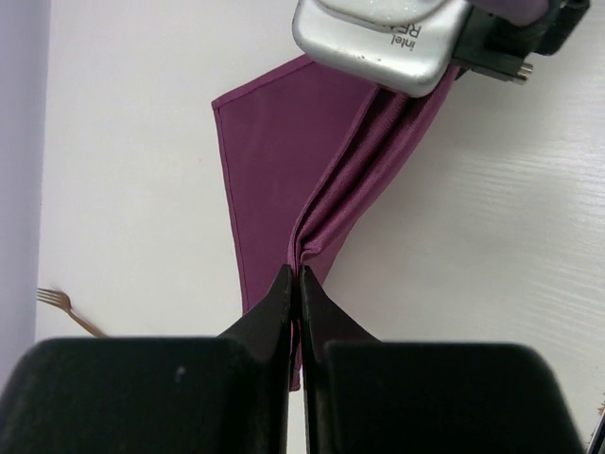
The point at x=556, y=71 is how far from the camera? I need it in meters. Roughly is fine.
0.21 m
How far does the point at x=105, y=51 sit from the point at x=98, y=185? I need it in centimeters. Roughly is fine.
16 cm
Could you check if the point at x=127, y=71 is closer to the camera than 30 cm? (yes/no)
no
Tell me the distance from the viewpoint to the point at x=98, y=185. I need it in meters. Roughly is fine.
0.47 m
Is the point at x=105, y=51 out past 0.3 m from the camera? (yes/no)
yes
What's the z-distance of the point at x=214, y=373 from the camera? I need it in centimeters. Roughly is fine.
3 cm
